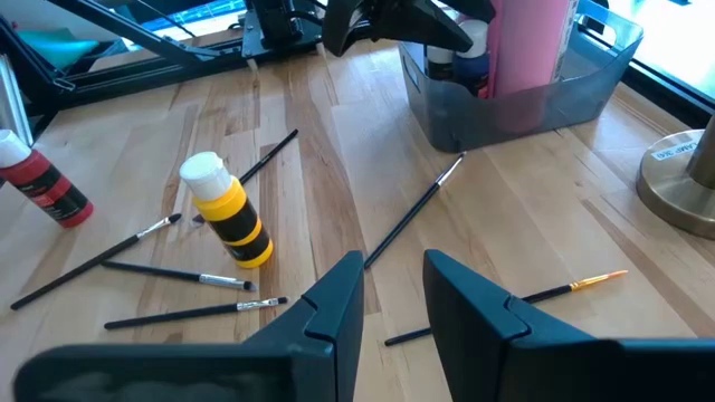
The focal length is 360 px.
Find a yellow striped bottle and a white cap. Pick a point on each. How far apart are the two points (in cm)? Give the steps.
Yellow striped bottle: pixel (221, 202), depth ≈ 24.4 cm
White cap: pixel (205, 173), depth ≈ 22.8 cm
Difference across the image ≈ 1.9 cm
Depth difference = 24.4 - 22.8 = 1.6 cm
Distance = √(difference across the image² + depth difference²) = √(1.9² + 1.6²) = 2.5 cm
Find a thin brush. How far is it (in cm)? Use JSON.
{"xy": [170, 219], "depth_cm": 34.3}
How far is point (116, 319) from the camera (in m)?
0.278
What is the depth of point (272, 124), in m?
0.437
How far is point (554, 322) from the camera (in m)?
0.065
